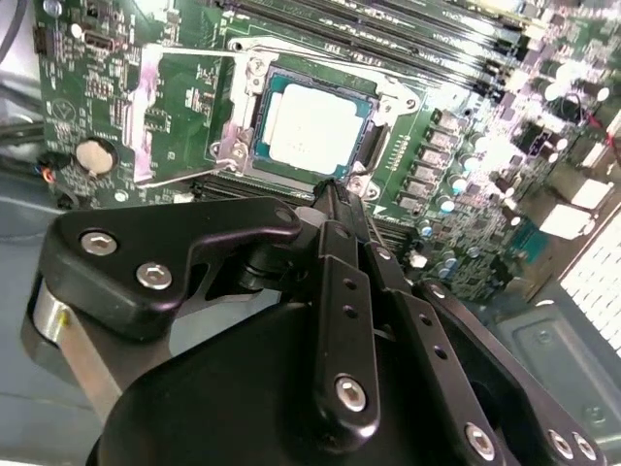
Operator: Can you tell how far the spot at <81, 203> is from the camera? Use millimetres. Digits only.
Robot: 243
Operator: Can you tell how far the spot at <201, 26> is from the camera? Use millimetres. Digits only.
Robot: 189
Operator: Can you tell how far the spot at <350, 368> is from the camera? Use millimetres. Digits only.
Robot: 69
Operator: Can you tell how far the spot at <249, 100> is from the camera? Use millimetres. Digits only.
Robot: 203
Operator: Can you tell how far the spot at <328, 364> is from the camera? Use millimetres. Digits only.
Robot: 67
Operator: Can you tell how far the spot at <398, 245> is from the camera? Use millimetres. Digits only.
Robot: 255
